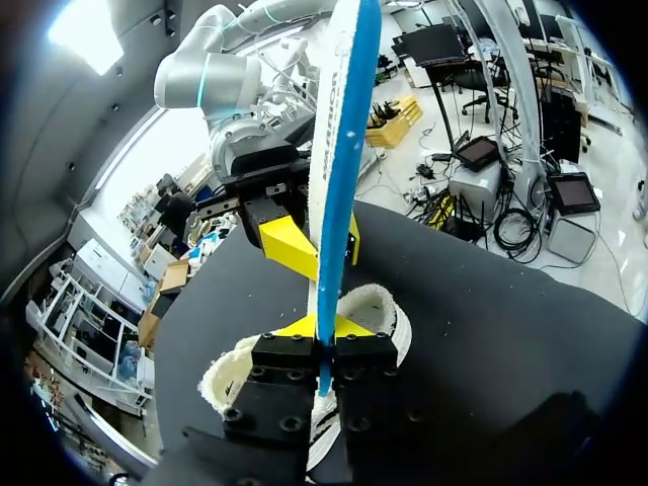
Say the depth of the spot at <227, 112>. approx. 0.237 m
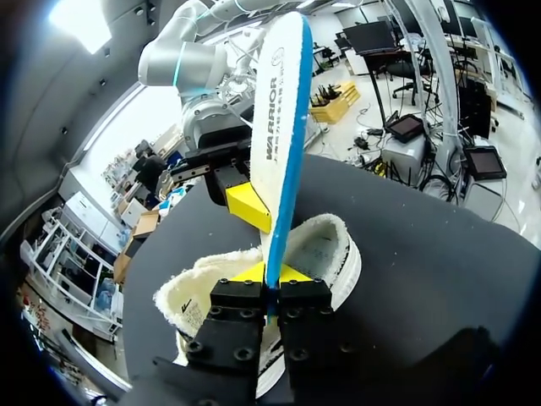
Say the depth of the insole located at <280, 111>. approx. 0.085 m
